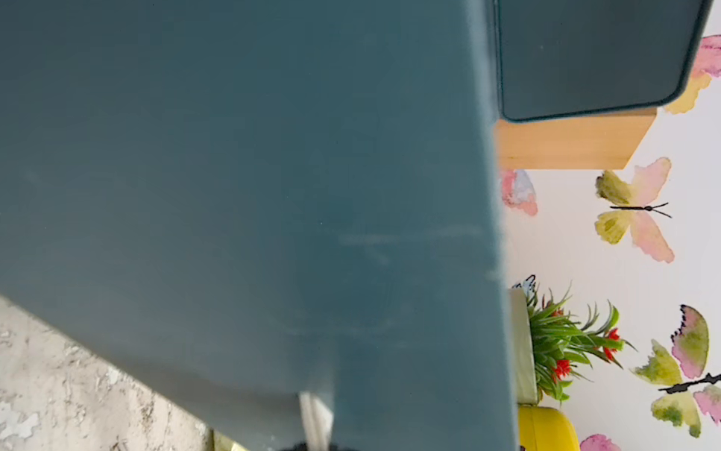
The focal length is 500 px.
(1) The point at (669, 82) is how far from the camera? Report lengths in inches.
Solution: 8.6 in
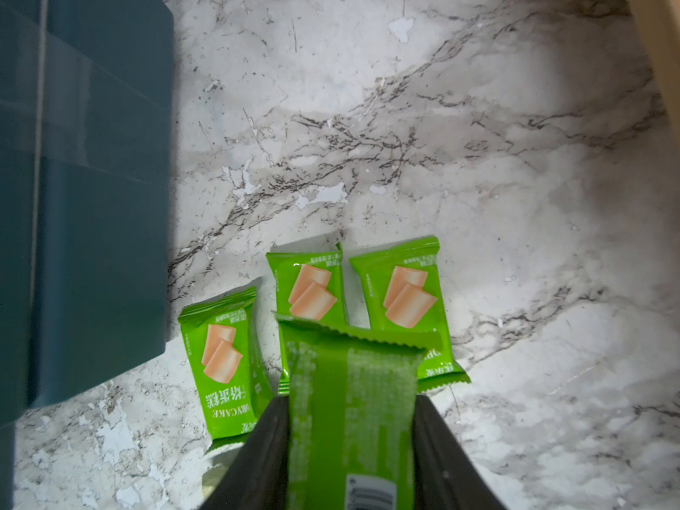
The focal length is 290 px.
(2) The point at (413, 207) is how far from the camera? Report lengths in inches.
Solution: 6.9 in
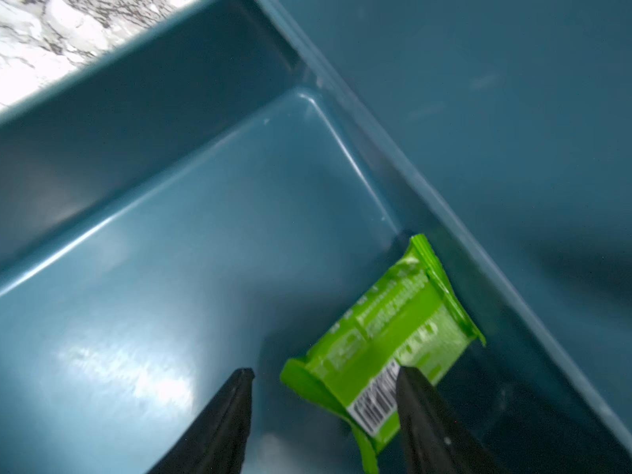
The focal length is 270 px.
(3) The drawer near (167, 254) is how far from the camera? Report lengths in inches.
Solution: 4.8 in
